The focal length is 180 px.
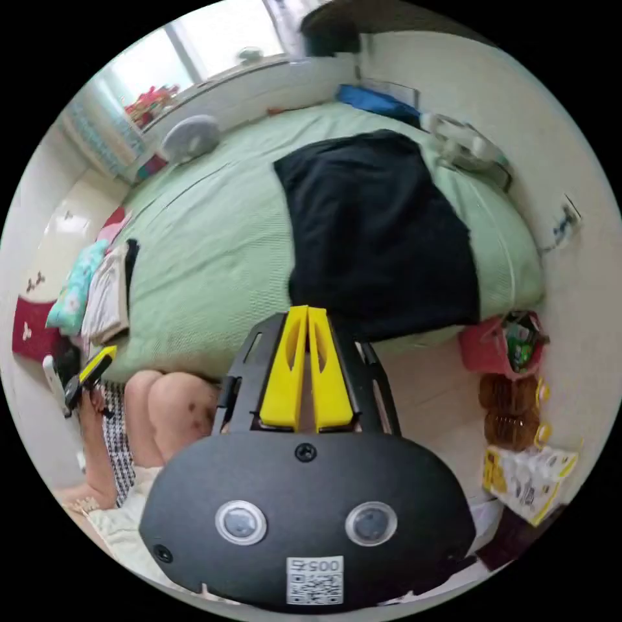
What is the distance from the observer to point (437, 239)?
230mm

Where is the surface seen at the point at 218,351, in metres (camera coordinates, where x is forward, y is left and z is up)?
(0.357, 0.203, -0.080)

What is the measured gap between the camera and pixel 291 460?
4.2 cm

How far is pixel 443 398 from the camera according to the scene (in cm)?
67.5

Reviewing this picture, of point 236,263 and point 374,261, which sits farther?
point 236,263

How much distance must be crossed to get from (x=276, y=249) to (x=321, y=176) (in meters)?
0.180

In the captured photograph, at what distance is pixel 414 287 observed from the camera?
0.241m

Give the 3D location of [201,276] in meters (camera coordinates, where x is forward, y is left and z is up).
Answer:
(0.408, 0.284, 0.096)

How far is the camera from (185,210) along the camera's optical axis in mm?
544

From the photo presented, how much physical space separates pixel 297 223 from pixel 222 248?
24.5 centimetres

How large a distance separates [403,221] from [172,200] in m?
1.008

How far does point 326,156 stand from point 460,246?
288 millimetres

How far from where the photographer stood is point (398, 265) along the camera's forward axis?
0.243m

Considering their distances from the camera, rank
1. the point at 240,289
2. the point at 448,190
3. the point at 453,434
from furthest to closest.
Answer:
the point at 453,434 > the point at 240,289 > the point at 448,190

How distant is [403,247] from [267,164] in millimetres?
602

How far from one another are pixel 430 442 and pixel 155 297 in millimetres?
1268

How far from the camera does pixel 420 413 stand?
67.9 cm

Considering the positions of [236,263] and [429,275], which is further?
[236,263]

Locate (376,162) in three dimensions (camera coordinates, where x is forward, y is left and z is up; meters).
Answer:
(0.253, -0.119, 0.282)

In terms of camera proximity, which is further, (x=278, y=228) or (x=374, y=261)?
(x=278, y=228)

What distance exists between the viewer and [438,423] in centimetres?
64.4

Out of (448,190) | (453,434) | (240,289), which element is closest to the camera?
(448,190)

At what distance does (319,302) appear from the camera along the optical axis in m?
0.246
